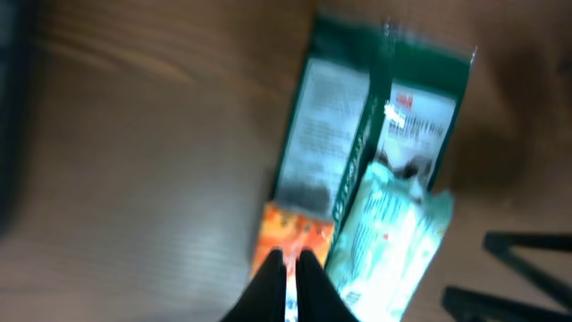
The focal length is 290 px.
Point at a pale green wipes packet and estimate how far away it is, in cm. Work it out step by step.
Position in the image: (386, 247)
Endpoints: (342, 228), (427, 266)
Size in pixels = sqrt((427 - 342)**2 + (266 - 228)**2) = 93 px
Real size ~ 7.3 cm
Depth = focal length * real size / size in pixels = 290 * 7.3 / 93 = 22.8 cm
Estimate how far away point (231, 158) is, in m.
0.237
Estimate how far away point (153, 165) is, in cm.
23.2
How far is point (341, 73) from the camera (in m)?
0.232
